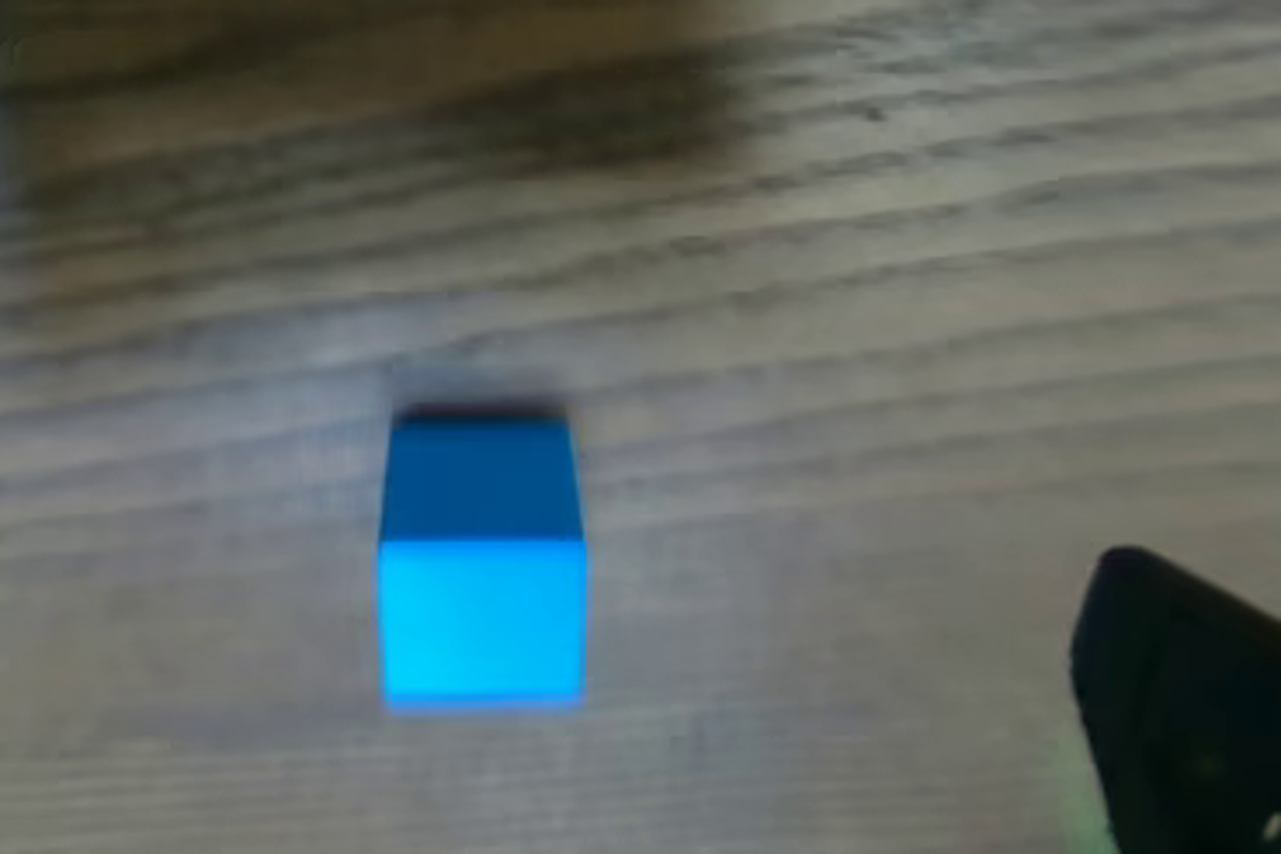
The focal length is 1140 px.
Okay, and how long is the blue cube?
38 millimetres
In the real world, how wide is the blue cube?
25 millimetres
